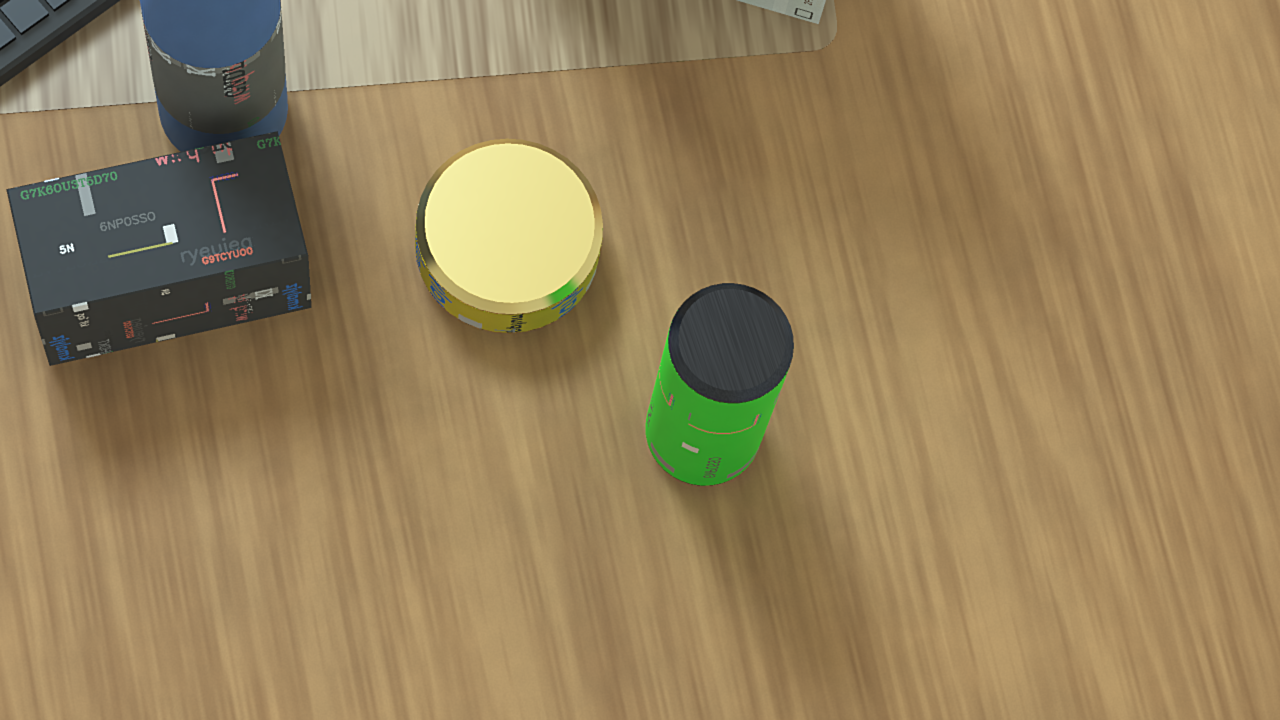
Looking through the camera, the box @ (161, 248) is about 1.43 m away.
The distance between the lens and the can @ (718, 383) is 1.37 m.
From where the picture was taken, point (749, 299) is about 1.38 m away.
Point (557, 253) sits 1.48 m from the camera.
